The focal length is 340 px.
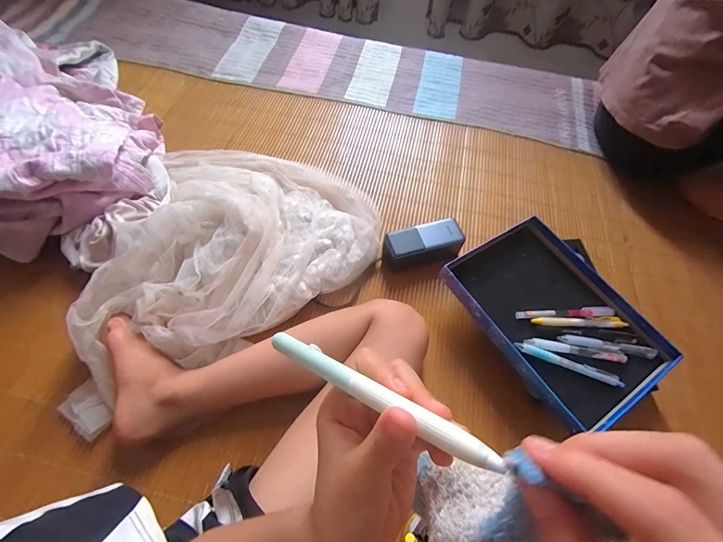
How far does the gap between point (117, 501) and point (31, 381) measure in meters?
0.362

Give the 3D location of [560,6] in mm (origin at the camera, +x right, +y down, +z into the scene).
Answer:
(735, -975, 1235)

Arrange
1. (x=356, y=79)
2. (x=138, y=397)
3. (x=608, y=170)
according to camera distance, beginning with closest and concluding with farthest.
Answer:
(x=138, y=397), (x=608, y=170), (x=356, y=79)

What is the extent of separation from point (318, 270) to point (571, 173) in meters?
0.598

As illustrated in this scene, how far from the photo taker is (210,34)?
941 millimetres

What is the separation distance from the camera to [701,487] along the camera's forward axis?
88 millimetres

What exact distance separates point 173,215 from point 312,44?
0.697 meters

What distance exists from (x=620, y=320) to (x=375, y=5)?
1.450 m

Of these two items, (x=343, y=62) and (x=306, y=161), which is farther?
(x=343, y=62)

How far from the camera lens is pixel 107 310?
451mm

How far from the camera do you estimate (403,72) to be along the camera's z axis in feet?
2.874

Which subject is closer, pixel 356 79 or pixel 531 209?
pixel 531 209

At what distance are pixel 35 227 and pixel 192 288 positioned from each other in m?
0.306

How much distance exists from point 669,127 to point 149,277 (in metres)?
0.909

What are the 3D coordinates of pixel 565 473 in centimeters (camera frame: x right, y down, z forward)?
(6.0, 5.9, 9.8)

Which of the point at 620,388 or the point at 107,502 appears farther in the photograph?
the point at 620,388

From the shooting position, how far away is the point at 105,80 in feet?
2.482

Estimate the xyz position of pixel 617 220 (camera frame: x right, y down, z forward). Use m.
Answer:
(0.506, -0.101, 0.662)

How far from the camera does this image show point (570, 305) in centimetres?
49.3

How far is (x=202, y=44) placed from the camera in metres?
0.970

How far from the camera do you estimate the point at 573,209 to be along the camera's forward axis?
66.9cm

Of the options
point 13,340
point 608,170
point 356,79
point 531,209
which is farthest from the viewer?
point 356,79

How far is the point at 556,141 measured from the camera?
2.588 ft
